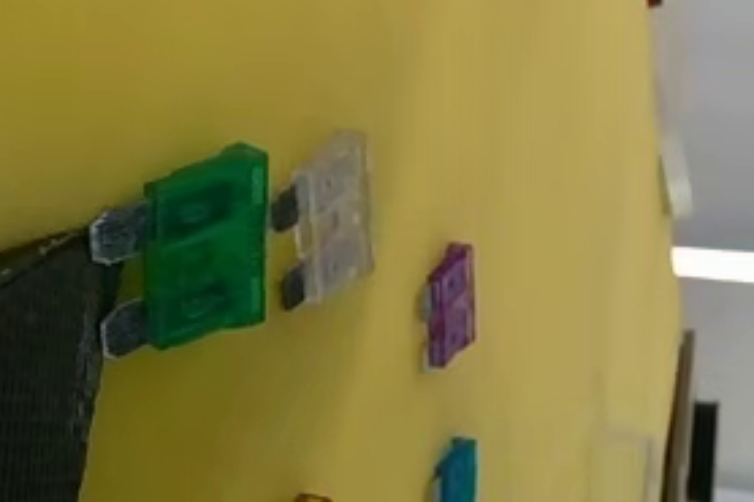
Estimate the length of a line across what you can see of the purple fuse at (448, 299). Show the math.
True size: about 2.2 cm
Opposite edges: (448, 245), (448, 364)
Apparent size = 364 - 245 = 119 px
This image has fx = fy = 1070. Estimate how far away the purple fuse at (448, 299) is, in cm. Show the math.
Depth = focal length * true size / apparent size = 1070 * 2.2 / 119 = 19.8 cm
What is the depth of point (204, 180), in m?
0.102
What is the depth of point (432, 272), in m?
0.189
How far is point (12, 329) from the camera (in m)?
0.075
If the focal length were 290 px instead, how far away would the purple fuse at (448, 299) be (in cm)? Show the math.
Depth = focal length * true size / apparent size = 290 * 2.2 / 119 = 5.4 cm
